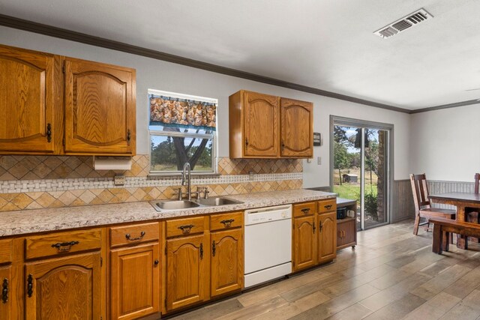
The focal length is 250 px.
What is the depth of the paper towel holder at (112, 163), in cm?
225.6
